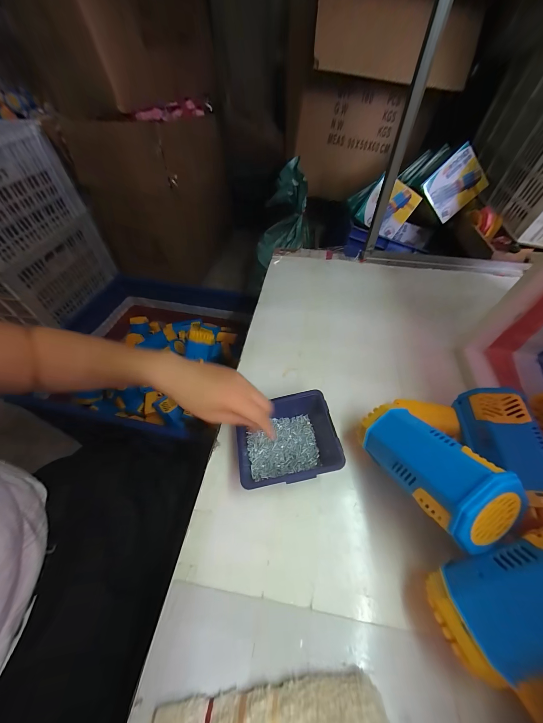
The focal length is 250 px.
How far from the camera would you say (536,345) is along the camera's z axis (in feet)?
1.37

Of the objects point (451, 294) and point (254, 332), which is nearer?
point (254, 332)

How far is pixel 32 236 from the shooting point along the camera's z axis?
1.22m

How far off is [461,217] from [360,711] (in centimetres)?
120.4

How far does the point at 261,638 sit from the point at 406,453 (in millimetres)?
230

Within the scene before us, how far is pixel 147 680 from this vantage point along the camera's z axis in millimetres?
230

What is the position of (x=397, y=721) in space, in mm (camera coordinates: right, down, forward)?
(109, 309, 220)

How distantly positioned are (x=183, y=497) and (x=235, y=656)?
0.20m

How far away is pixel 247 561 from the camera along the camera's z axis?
28.7 centimetres

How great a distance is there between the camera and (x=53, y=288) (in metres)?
1.52

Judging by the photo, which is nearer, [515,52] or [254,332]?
[254,332]

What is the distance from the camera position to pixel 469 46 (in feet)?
2.44

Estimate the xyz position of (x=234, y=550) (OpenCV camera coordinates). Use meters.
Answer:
(-0.042, 0.216, 0.293)

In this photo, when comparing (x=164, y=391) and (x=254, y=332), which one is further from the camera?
(x=254, y=332)

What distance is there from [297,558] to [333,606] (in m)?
0.05

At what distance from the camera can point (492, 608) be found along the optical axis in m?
0.20

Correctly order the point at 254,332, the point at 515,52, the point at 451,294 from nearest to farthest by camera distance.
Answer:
1. the point at 254,332
2. the point at 451,294
3. the point at 515,52

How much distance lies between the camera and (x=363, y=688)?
8.52 inches

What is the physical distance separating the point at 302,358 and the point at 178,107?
1446mm

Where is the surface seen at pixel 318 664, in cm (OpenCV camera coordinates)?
(4.3, 27.9, 23.6)

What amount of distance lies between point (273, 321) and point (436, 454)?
36.4cm

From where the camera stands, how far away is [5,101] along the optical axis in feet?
4.12

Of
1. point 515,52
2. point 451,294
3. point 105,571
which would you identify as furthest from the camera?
point 515,52
